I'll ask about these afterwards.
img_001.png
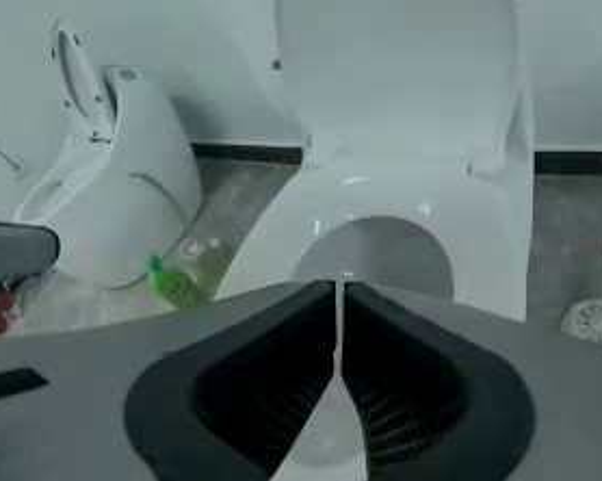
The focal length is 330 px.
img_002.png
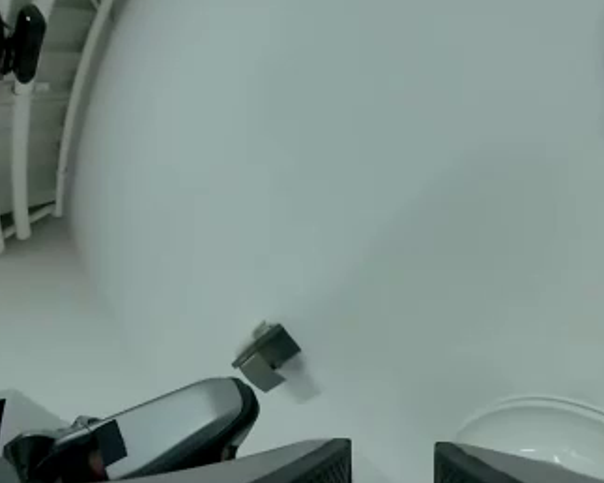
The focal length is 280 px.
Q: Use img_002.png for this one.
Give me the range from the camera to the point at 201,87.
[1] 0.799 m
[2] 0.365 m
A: [1]
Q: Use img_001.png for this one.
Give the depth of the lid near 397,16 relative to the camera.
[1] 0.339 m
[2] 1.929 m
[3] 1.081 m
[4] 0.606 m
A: [1]
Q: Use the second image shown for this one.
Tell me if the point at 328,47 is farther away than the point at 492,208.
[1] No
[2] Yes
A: [2]
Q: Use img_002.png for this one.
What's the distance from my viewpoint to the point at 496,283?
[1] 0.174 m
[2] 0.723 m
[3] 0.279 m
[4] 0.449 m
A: [4]
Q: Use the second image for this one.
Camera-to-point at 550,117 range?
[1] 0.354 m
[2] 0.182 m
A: [1]
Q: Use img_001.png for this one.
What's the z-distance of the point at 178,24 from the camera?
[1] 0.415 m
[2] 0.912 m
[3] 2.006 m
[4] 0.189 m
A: [2]
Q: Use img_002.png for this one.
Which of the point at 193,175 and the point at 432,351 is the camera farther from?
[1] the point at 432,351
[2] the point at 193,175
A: [2]
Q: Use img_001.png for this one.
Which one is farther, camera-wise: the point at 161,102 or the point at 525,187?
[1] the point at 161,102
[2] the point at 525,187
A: [1]
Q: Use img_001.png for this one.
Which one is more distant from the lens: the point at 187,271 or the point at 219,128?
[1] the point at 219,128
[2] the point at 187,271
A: [1]
